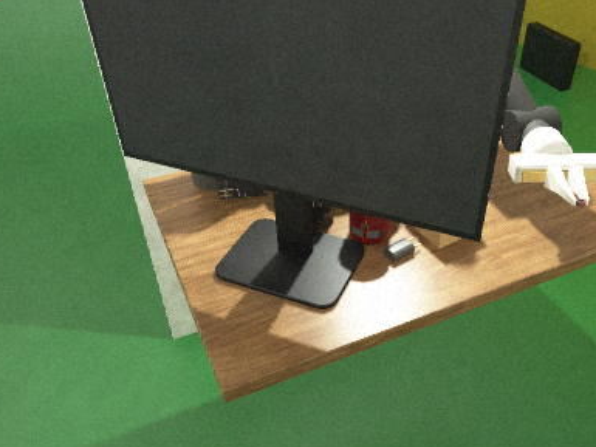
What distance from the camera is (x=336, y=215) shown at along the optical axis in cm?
111.9

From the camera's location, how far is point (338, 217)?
1115 millimetres

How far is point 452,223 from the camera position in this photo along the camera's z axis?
32.30 inches

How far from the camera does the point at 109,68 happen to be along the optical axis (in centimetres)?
93.7

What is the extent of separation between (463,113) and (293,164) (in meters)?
0.274

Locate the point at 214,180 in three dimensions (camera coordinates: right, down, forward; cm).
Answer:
(-16.3, -8.5, 119.1)

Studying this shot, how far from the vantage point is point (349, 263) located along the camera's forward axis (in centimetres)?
99.7

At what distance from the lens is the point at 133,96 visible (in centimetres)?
94.8

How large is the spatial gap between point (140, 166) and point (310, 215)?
0.769 metres

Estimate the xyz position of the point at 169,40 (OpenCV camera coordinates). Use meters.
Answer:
(-0.178, -0.255, 0.854)

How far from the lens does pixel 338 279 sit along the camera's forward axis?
0.969 meters

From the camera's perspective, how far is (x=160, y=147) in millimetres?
990

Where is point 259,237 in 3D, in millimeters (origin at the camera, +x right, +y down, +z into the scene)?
(-67, 25, 1064)

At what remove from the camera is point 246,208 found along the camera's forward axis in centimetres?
115.2
